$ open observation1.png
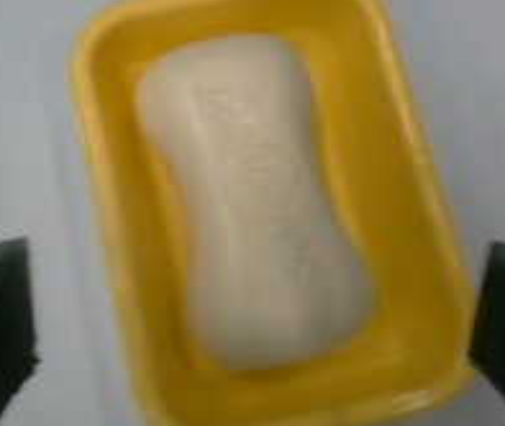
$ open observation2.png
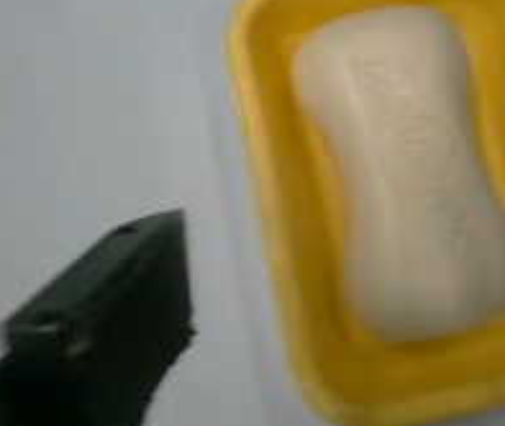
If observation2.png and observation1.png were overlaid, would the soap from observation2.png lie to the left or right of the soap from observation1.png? Right
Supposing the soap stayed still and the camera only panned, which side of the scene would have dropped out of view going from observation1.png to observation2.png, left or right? Right
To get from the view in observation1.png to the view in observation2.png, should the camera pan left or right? Left
